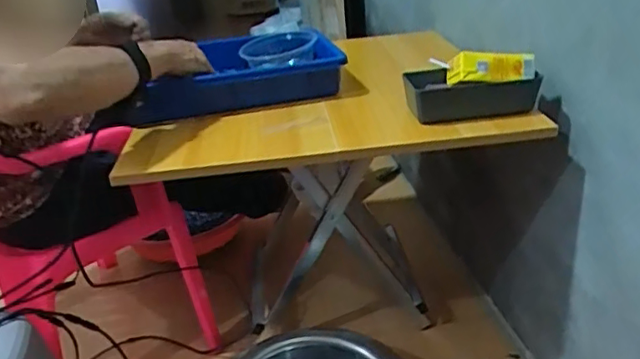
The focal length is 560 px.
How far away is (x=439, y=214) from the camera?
4.335 feet

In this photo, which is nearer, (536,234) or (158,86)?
(158,86)

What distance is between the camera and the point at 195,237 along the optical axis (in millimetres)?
1441

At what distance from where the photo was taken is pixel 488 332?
113.6 centimetres

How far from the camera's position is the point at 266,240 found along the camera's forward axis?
4.599 ft

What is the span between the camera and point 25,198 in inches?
34.26

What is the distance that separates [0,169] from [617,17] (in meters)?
0.845

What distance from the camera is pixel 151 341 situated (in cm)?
118.2

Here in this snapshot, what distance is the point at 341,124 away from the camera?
3.287 ft

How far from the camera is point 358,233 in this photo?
1254mm

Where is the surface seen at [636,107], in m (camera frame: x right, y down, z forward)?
(0.371, -0.085, 0.660)

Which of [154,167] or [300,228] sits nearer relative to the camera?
[154,167]

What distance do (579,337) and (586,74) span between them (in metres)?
0.405

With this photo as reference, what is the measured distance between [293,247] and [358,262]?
17.1 cm

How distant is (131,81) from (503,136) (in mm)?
507

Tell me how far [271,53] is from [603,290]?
0.632m

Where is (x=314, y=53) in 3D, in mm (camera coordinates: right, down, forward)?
(-10, -222, 986)

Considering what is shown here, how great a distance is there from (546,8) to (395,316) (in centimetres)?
68.6

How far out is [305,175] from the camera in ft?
3.821

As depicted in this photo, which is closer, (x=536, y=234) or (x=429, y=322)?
(x=536, y=234)

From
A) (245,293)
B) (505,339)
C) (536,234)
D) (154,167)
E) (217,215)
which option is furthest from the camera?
(217,215)

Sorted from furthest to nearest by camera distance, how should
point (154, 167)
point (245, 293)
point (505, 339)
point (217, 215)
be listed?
point (217, 215) → point (245, 293) → point (505, 339) → point (154, 167)

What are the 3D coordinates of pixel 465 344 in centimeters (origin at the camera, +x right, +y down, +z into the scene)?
(29.3, 33.2, 113.1)
